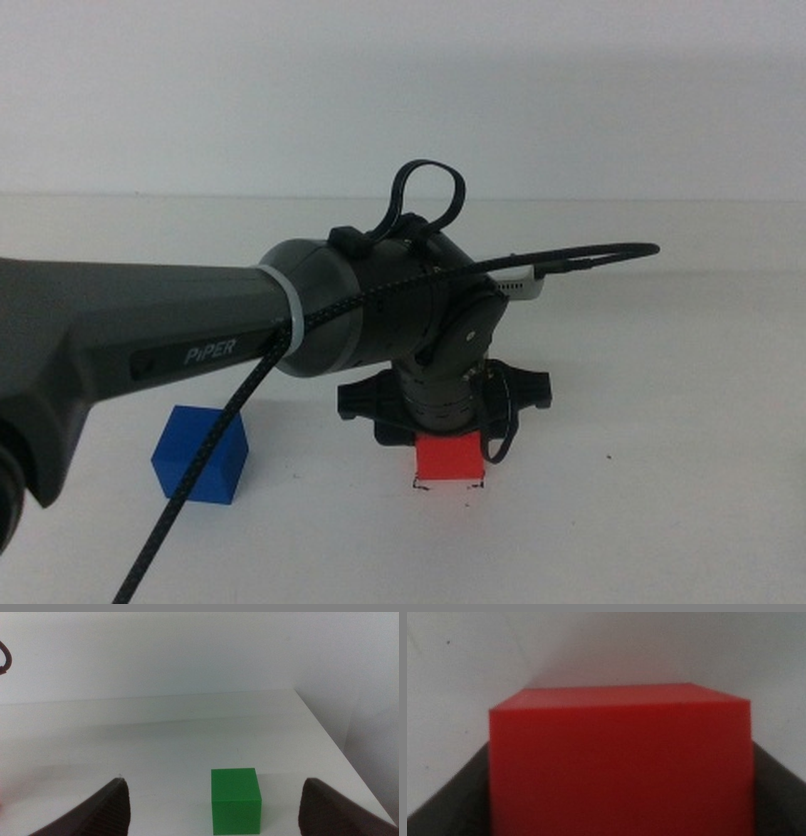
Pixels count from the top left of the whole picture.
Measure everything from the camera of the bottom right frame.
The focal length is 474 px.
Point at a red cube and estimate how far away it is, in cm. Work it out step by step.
Pixel: (622, 761)
Opposite edges: (490, 764), (753, 764)
Size in the image = 753 − 490 = 263 px
Real size ≈ 5.4 cm
Depth = focal length × real size ÷ size in the image = 474 × 5.4 ÷ 263 = 9.7 cm
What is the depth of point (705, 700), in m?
0.10
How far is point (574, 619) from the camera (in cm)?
14.5
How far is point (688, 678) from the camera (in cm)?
15.2
